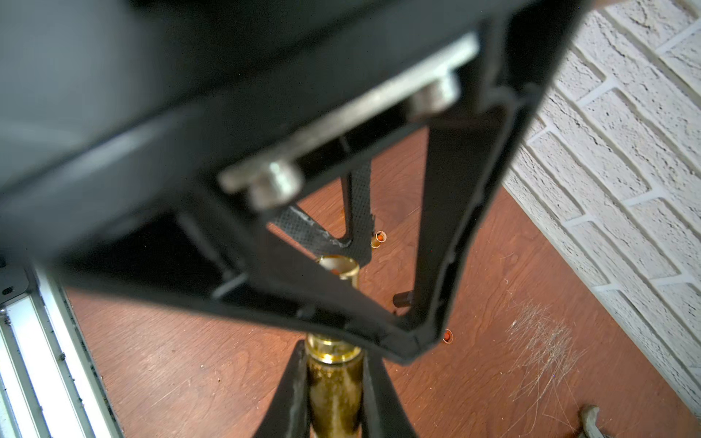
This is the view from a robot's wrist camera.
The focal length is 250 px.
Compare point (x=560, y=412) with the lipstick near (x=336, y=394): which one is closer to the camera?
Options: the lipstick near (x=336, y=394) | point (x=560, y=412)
the lipstick near (x=336, y=394)

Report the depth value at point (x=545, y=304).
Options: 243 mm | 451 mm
451 mm

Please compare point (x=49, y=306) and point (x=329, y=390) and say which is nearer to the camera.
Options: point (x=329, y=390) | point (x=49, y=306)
point (x=329, y=390)

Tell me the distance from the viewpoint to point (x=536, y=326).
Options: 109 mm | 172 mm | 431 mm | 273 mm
431 mm

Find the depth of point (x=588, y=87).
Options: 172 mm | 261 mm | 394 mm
394 mm

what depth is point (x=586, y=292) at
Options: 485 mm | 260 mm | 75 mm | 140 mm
485 mm

